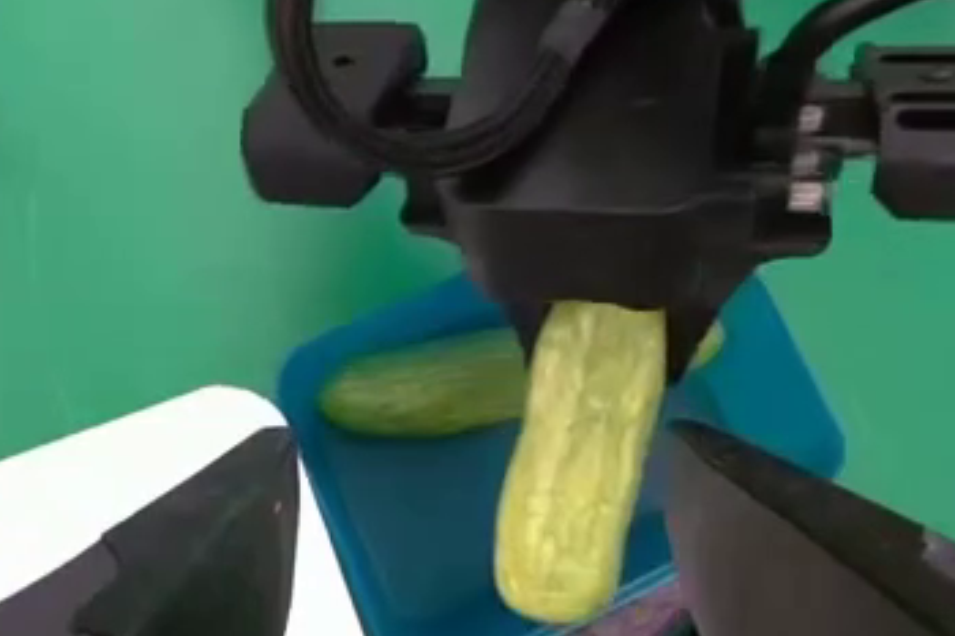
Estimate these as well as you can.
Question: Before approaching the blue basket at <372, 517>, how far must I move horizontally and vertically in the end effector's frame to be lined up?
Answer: 0.020 metres to the left; 0.159 metres down

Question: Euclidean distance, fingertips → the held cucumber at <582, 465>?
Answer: 0.097 metres

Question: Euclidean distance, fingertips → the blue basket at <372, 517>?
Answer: 0.278 metres

